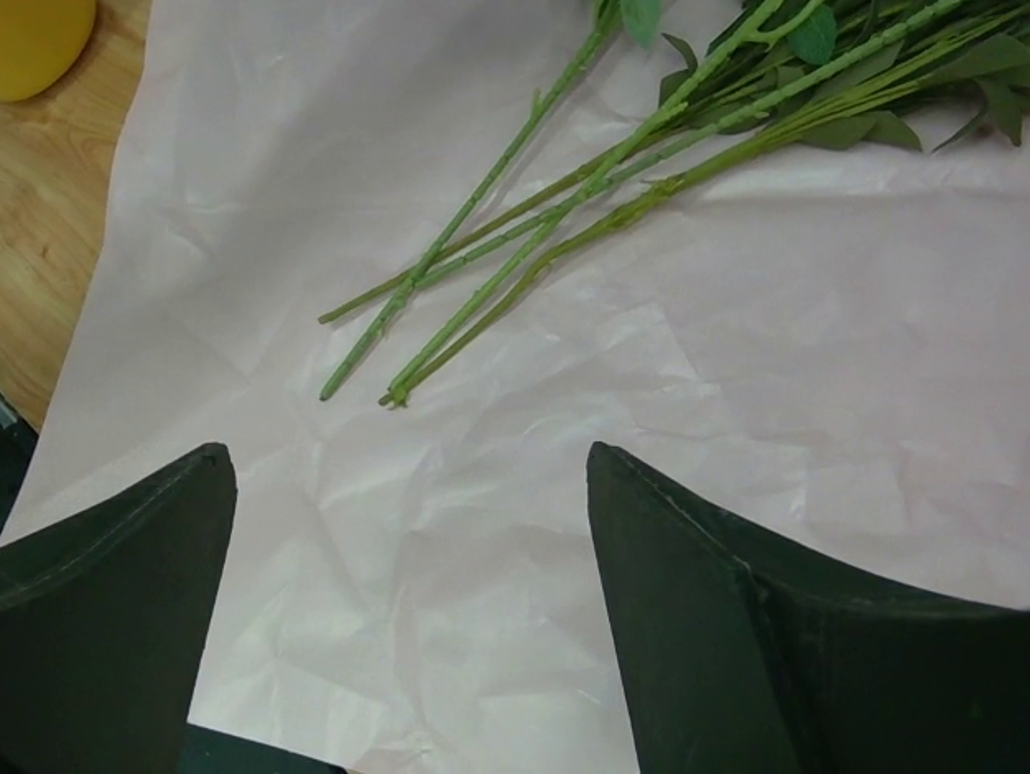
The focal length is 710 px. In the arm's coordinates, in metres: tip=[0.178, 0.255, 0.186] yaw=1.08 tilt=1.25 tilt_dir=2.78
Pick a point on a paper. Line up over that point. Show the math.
Paper: pixel (831, 341)
Going straight down, the gripper lands at: (541, 548)
Gap right in the picture ≈ 0.124 m
Gap up in the picture ≈ 0.076 m
Picture right, in the arm's axes = (cos(yaw), sin(yaw)) = (cos(1.08), sin(1.08)) = (0.471, 0.882)
Picture up, in the arm's axes = (-sin(yaw), cos(yaw)) = (-0.882, 0.471)
Move = gap right × picture right + gap up × picture up = 0.124 × (0.471, 0.882) + 0.076 × (-0.882, 0.471) = (-0.009, 0.145) m
New position = tip + move = (0.178, 0.255) + (-0.009, 0.145) = (0.169, 0.400) m
Length of the move = √((-0.009)² + 0.145²) = 0.145 m
Lined up before moving (within 0.02 m)? 0.145 ≥ 0.02, so no
